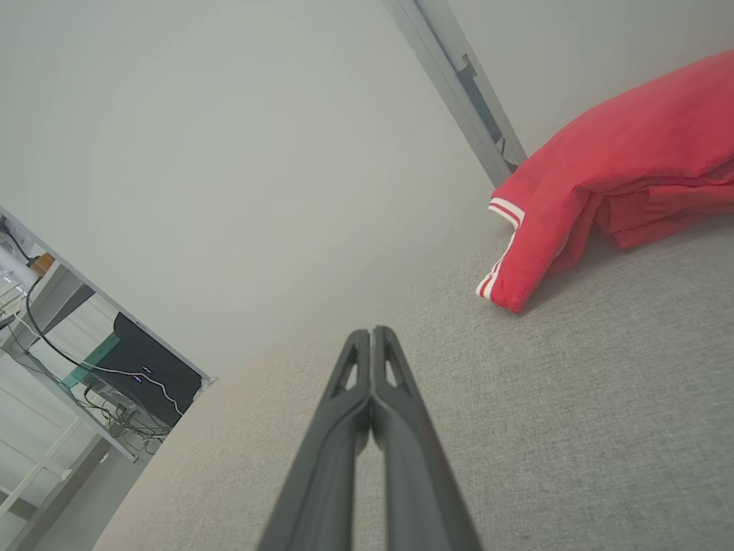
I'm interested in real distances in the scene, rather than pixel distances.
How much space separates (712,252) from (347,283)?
27.02 inches

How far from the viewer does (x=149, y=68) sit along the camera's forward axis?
26.36 inches

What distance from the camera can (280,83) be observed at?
0.645 m

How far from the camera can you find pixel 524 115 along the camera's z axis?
0.596 metres

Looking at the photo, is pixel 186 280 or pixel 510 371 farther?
pixel 186 280

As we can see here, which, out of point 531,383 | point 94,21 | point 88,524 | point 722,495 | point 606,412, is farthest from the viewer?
point 88,524

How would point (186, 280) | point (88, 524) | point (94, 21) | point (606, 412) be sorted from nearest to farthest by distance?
point (606, 412)
point (94, 21)
point (186, 280)
point (88, 524)

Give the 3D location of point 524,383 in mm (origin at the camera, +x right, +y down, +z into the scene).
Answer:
(93, 64, 223)

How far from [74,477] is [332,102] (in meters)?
2.025

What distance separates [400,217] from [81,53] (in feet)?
2.033

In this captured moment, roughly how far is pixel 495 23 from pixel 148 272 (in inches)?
36.63

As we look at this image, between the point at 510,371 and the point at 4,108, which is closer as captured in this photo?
the point at 510,371

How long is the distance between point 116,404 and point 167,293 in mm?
866

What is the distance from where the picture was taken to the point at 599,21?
50.7 centimetres

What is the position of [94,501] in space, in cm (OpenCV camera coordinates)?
(-112.6, 93.5, 152.0)

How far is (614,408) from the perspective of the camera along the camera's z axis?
180 millimetres

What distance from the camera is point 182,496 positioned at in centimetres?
42.1

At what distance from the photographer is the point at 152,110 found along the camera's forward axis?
28.17 inches

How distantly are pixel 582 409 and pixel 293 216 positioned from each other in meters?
0.678

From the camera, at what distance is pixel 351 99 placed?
63.6 cm

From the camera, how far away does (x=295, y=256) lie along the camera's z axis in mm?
841

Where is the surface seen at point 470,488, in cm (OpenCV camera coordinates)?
(5.4, 11.2, 19.7)

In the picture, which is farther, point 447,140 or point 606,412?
point 447,140
